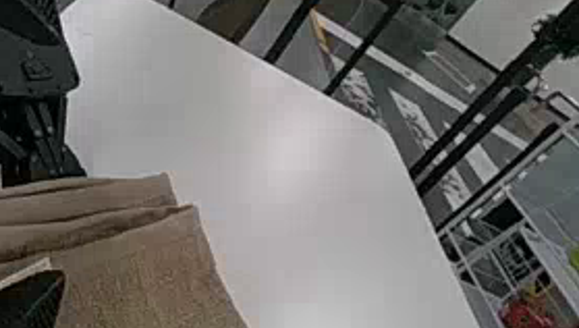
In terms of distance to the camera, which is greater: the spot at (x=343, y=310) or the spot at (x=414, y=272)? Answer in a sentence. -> Of the two, the spot at (x=343, y=310) and the spot at (x=414, y=272), the farther is the spot at (x=414, y=272).
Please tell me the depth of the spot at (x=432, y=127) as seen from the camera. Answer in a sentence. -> The spot at (x=432, y=127) appears at a camera distance of 186.4 inches.
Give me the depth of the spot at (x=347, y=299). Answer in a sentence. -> As far as I can tell, the spot at (x=347, y=299) is 18.3 inches from the camera.
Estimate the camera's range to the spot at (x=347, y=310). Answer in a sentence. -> The spot at (x=347, y=310) sits 17.9 inches from the camera.
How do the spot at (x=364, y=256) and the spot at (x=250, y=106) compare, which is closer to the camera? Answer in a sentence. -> In the comparison between the spot at (x=364, y=256) and the spot at (x=250, y=106), the closer to the camera is the spot at (x=364, y=256).
